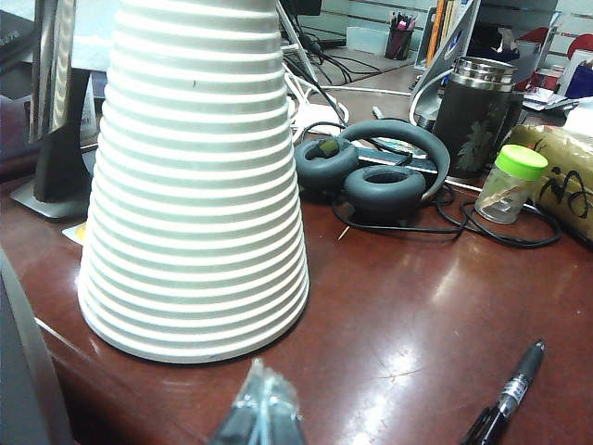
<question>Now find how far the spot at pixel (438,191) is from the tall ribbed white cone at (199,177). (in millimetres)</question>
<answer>383 mm.</answer>
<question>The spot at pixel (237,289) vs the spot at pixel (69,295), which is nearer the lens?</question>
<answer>The spot at pixel (237,289).</answer>
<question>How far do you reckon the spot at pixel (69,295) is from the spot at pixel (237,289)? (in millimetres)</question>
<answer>140 mm.</answer>
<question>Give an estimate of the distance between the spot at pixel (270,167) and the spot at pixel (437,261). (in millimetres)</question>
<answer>221 mm.</answer>
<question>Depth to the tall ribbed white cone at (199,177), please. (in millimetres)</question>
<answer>227 mm.</answer>
